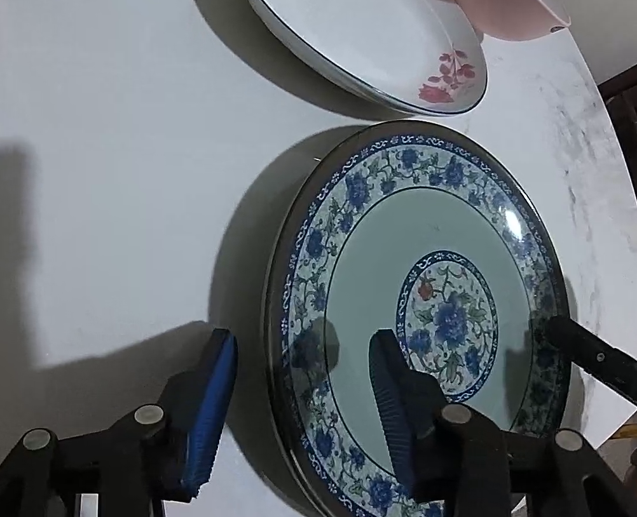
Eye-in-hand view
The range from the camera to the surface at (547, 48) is 41.4 centimetres.
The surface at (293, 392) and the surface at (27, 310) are 8.8 centimetres apart.
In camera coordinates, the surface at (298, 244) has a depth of 12.6 centimetres.
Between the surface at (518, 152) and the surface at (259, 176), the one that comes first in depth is the surface at (259, 176).
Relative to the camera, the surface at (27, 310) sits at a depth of 9.6 centimetres.
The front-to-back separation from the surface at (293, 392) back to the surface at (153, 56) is 2.0 centimetres.
